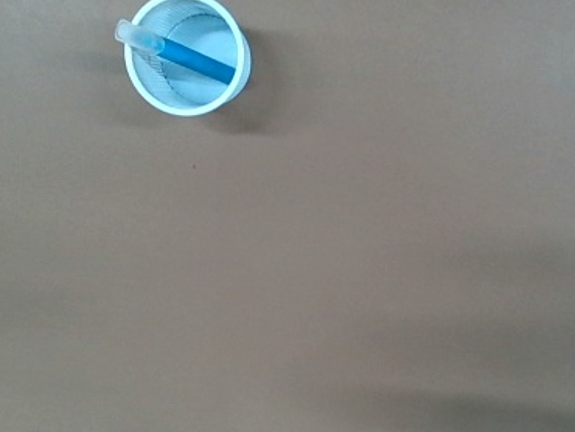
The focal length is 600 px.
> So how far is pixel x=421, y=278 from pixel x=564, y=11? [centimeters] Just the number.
27.3
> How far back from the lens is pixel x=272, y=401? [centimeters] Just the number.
61.6
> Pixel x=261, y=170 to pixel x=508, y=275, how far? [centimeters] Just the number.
26.1
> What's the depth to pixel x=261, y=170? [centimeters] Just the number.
56.8
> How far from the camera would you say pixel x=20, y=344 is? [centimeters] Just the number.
61.3
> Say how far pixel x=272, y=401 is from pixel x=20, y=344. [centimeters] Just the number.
26.4
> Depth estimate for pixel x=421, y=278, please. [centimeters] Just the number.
58.3
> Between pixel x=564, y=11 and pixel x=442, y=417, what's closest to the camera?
pixel x=564, y=11
